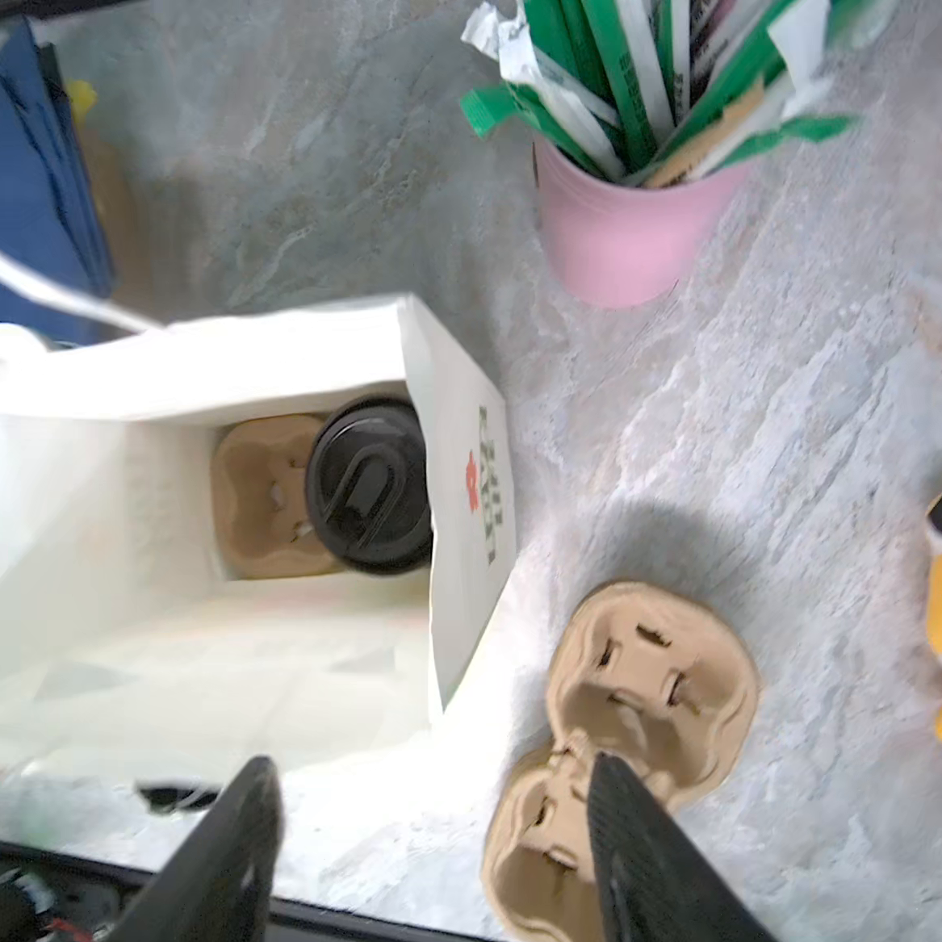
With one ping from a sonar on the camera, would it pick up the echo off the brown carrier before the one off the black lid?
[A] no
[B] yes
[A]
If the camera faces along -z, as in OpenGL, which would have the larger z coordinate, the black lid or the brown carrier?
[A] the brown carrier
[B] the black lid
[B]
